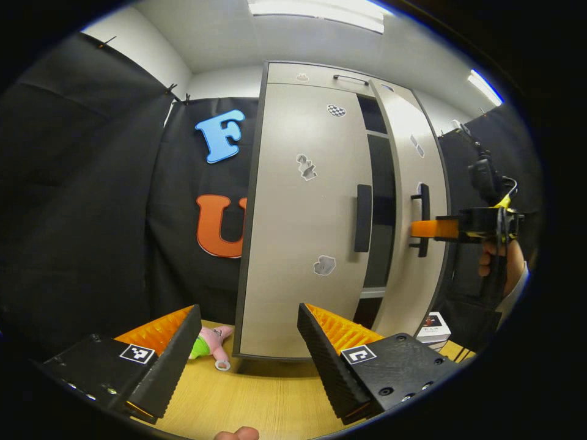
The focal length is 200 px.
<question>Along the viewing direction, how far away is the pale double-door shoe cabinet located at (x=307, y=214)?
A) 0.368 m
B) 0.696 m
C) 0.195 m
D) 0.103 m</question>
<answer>A) 0.368 m</answer>
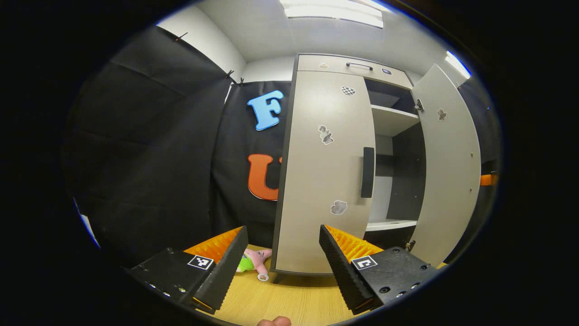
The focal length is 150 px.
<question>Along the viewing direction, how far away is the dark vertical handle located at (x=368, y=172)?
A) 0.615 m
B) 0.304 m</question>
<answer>B) 0.304 m</answer>
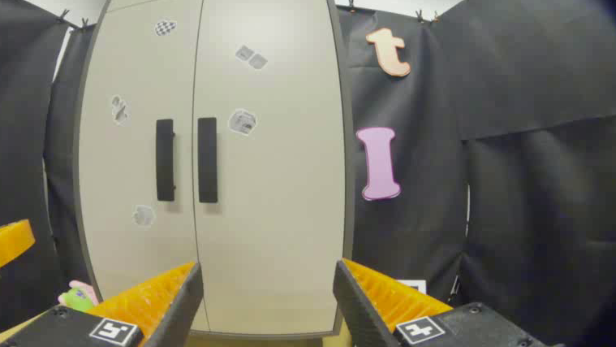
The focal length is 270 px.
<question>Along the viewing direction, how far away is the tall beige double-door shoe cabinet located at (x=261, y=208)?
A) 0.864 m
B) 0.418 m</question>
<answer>B) 0.418 m</answer>
